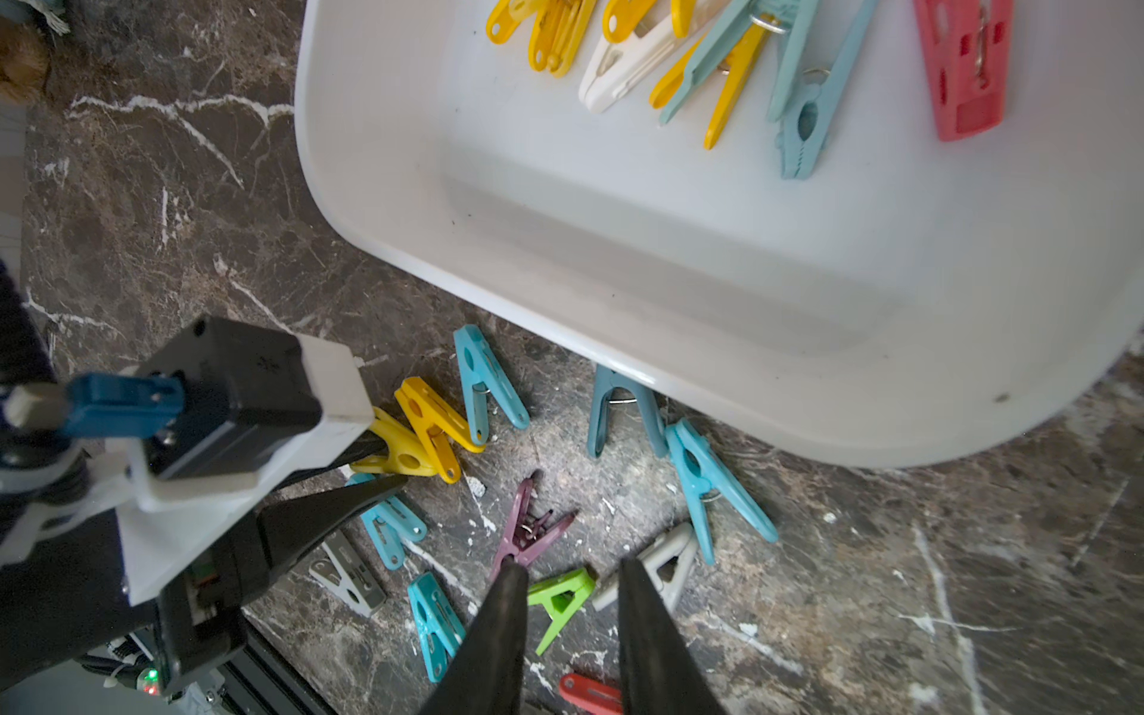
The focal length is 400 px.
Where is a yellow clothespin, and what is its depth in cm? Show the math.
Position in the image: (435, 420)
Opposite edges: (419, 439), (457, 412)
Size in the image = √((457 − 419)² + (439 − 412)²) = 47 px
Actual size ≈ 2.4 cm
Distance = focal length × actual size ÷ size in the image = 400 × 2.4 ÷ 47 = 20.4 cm
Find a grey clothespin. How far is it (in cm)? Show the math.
Position in the image: (339, 572)
Opposite edges: (327, 554), (379, 607)
Size in the image = √((379 − 327)² + (607 − 554)²) = 74 px
Actual size ≈ 4.5 cm
Distance = focal length × actual size ÷ size in the image = 400 × 4.5 ÷ 74 = 24.3 cm
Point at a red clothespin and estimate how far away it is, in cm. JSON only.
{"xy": [967, 28], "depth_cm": 11.5}
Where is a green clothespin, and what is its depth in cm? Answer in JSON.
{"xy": [562, 591], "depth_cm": 19.4}
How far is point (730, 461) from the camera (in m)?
0.169
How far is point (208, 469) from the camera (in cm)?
11.4
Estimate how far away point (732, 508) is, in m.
0.171
